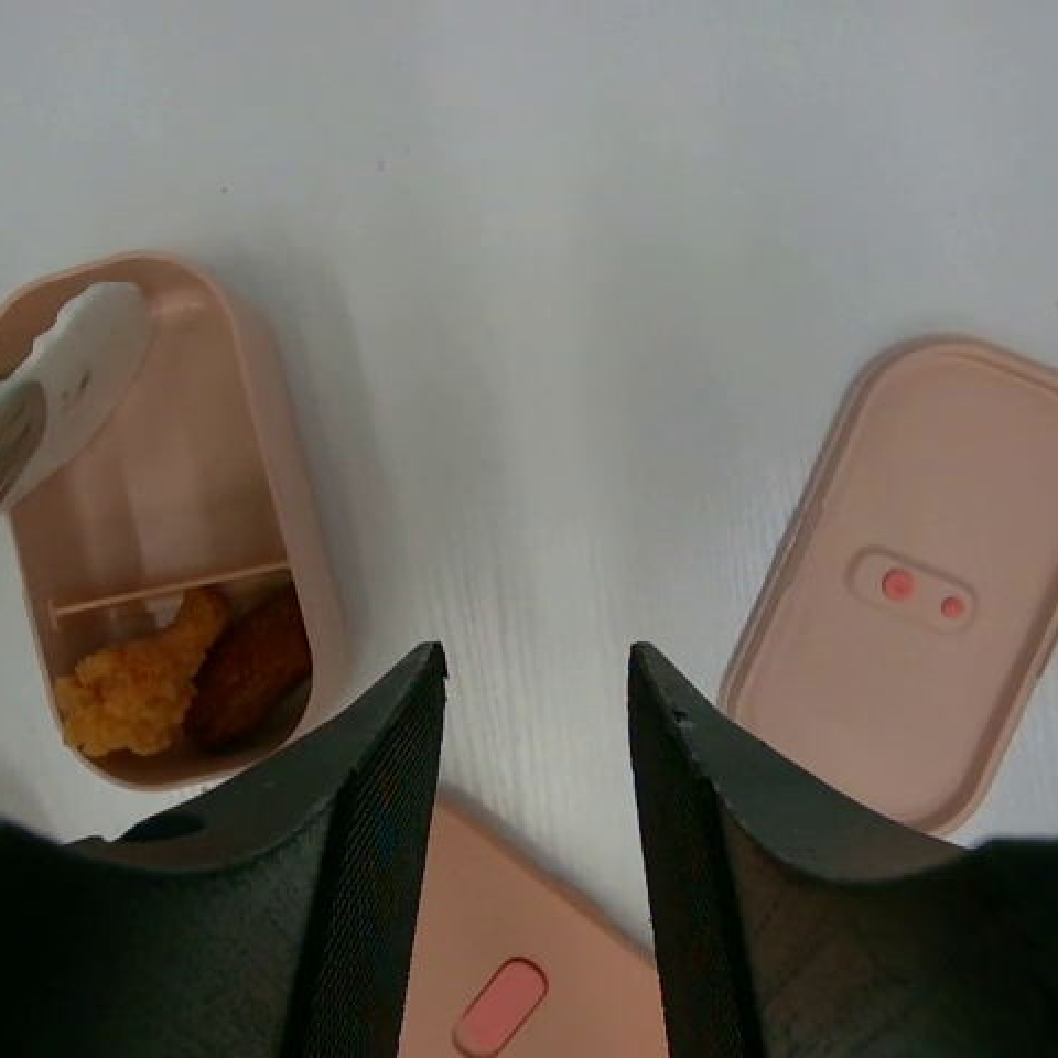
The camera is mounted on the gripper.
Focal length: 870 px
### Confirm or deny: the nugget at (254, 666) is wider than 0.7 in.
yes

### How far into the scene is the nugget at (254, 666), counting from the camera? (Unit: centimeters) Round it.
around 32 cm

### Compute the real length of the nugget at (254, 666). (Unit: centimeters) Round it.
around 6 cm

